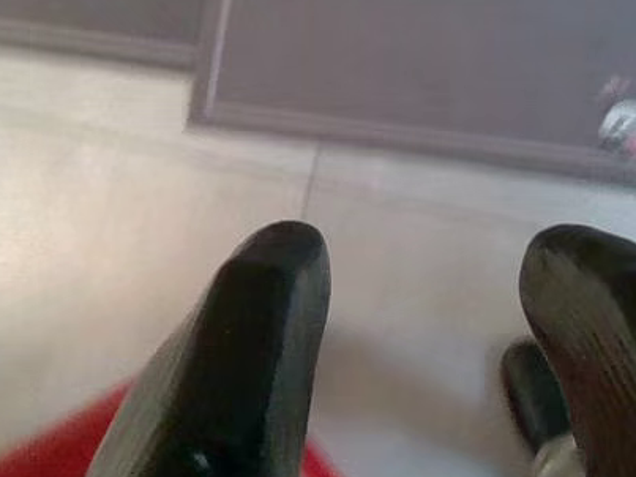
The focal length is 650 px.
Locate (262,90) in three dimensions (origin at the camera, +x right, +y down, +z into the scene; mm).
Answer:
(-60, -162, 704)

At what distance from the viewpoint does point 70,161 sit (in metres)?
0.782

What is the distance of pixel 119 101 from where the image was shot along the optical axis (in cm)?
76.3

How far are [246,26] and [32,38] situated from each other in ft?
0.947

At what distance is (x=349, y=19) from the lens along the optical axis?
67.5cm

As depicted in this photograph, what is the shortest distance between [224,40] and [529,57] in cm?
33.4

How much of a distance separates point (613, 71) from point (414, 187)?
0.228 m

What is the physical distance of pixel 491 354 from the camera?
0.629 meters

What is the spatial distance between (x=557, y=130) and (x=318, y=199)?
25.7cm

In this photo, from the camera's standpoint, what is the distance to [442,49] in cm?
64.4

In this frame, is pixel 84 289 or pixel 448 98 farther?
pixel 84 289

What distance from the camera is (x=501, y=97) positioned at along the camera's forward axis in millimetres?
625

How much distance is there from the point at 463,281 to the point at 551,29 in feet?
0.886

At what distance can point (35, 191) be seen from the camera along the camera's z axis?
0.792m

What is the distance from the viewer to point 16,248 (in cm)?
79.5

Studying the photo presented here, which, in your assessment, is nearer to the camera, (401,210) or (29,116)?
(401,210)

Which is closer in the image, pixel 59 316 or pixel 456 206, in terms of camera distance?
pixel 456 206

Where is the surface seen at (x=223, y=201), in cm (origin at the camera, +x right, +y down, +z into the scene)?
(-10.3, -4.1, 71.7)

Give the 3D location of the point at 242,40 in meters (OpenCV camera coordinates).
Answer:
(-0.083, -0.221, 0.712)

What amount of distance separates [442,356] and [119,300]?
0.368 metres

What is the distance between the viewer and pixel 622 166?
59.0cm
